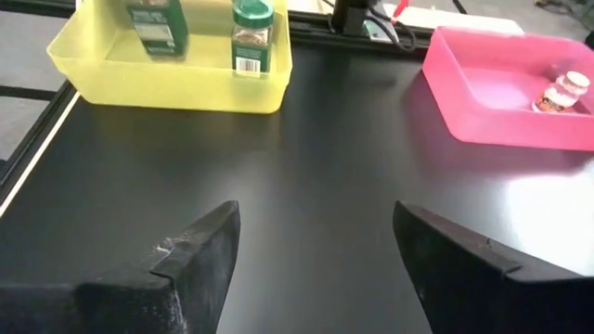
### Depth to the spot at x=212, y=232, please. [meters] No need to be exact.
Depth: 0.08m.

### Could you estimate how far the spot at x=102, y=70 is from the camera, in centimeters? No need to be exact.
It's roughly 31cm from the lens.

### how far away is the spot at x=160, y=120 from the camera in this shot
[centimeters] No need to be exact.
About 35cm.

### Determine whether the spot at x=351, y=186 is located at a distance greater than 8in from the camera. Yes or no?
yes

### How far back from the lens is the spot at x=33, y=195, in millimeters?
Looks like 279mm.

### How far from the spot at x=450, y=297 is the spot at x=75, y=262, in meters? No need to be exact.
0.29m

